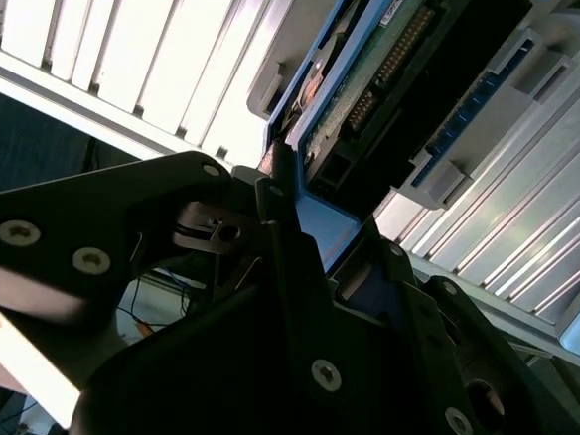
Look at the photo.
point (x=509, y=260) depth from viewpoint: 42.0 centimetres
point (x=530, y=52) camera distance: 30.0 centimetres
shallower of point (x=352, y=89) and point (x=11, y=236): point (x=11, y=236)
point (x=111, y=155) vs point (x=449, y=354) nearer camera: point (x=449, y=354)
d(point (x=352, y=89), point (x=530, y=52)): 24.7 centimetres
